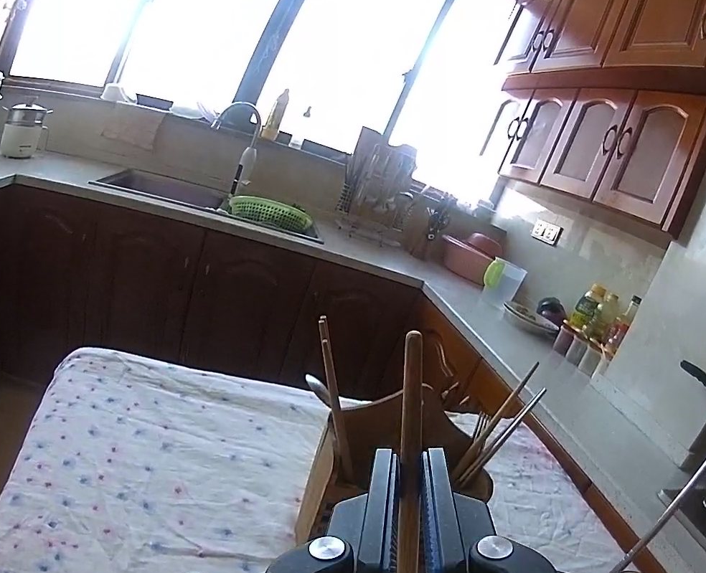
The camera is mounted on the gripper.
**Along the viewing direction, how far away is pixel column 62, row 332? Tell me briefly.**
4.1 ft from the camera.

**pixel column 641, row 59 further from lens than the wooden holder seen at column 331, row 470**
yep

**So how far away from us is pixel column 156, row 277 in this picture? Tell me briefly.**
Its depth is about 4.2 ft.

